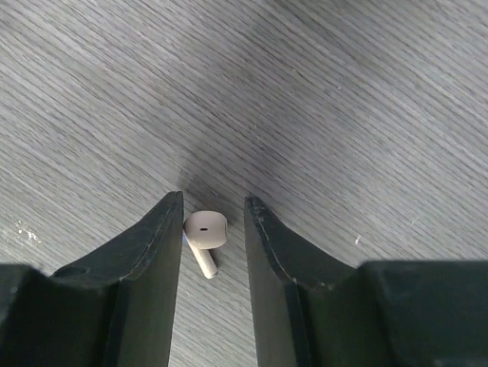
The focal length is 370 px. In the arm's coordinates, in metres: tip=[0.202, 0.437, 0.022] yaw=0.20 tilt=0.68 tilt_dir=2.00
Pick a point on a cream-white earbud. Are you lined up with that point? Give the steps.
Cream-white earbud: pixel (205, 227)
Where the gripper would land if lowered vertically: (213, 202)
Error right in the image ≈ -0.002 m
Error up in the image ≈ -0.008 m
Image right, in the arm's axes = (cos(yaw), sin(yaw)) = (cos(0.20), sin(0.20)) = (0.980, 0.199)
Image up, in the arm's axes = (-sin(yaw), cos(yaw)) = (-0.199, 0.980)
Move = error right * image right + error up * image up = -0.002 * (0.980, 0.199) + (-0.008) * (-0.199, 0.980) = (0.000, -0.008) m
Goal = tip + move = (0.202, 0.437) + (0.000, -0.008) = (0.202, 0.429) m
Length of the move = sqrt(0.000^2 + (-0.008)^2) = 0.008 m
Lined up (within 0.02 m)? 0.008 < 0.02, so yes
